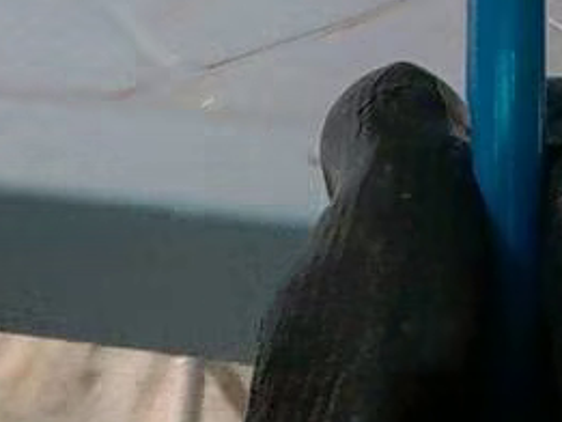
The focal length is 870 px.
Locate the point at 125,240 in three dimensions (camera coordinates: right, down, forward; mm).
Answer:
(-31, 5, 189)

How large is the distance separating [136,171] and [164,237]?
16 mm

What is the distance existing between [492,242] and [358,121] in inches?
0.86

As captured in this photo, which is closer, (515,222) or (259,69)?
(515,222)

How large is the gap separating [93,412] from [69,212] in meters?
0.93

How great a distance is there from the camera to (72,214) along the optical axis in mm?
189

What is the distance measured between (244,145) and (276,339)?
0.450 ft

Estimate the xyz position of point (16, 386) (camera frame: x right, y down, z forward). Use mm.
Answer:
(-302, 198, 1106)

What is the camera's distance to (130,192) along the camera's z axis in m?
0.19

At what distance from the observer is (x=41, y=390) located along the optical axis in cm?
110.2

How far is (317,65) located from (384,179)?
166 mm

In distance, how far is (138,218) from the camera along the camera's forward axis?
186 mm

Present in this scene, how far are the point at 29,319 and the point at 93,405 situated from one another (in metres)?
0.91

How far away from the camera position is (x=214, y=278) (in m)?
0.19

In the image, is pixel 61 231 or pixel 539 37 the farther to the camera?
pixel 61 231

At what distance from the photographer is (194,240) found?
0.19m

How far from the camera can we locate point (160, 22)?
24.9 centimetres

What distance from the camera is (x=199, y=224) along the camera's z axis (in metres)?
0.18

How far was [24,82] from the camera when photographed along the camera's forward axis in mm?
218

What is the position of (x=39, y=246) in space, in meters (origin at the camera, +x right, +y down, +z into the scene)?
(-0.049, 0.007, 0.194)

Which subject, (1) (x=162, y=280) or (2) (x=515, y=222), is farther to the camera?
(1) (x=162, y=280)
